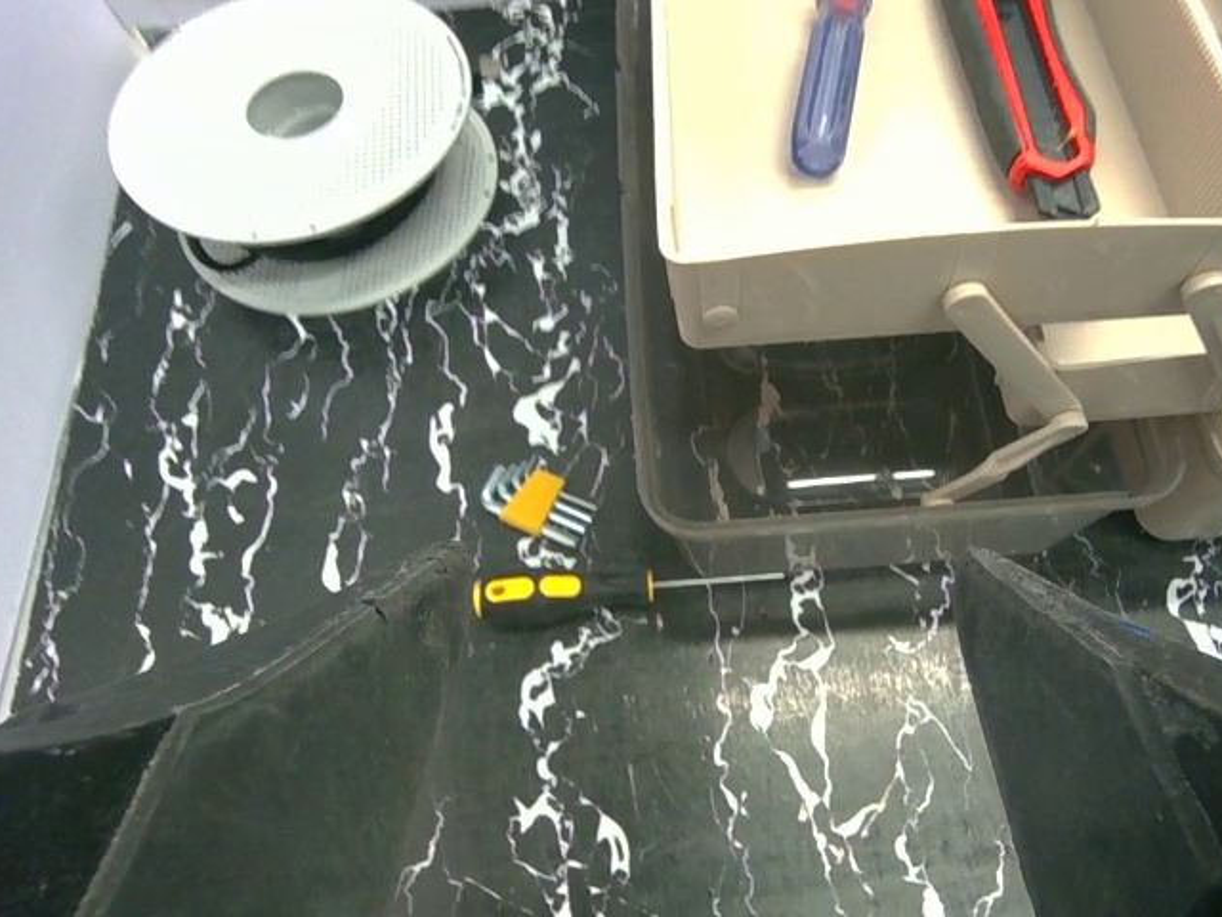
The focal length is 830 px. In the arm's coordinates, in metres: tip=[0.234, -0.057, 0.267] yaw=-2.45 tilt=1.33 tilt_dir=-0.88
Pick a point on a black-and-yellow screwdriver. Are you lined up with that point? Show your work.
Black-and-yellow screwdriver: pixel (531, 600)
Where the gripper would land, going straight down: (712, 749)
Error right in the image ≈ -0.085 m
Error up in the image ≈ 0.062 m
Image right, in the arm's axes = (cos(yaw), sin(yaw)) = (cos(-2.45), sin(-2.45)) = (-0.770, -0.638)
Image up, in the arm's axes = (-sin(yaw), cos(yaw)) = (0.638, -0.770)
Move = error right × image right + error up × image up = -0.085 × (-0.770, -0.638) + 0.062 × (0.638, -0.770) = (0.105, 0.006) m
Goal = tip + move = (0.234, -0.057) + (0.105, 0.006) = (0.339, -0.051) m
Length of the move = √(0.105² + 0.006²) = 0.105 m
Lined up (within 0.02 m)? 0.105 ≥ 0.02, so no
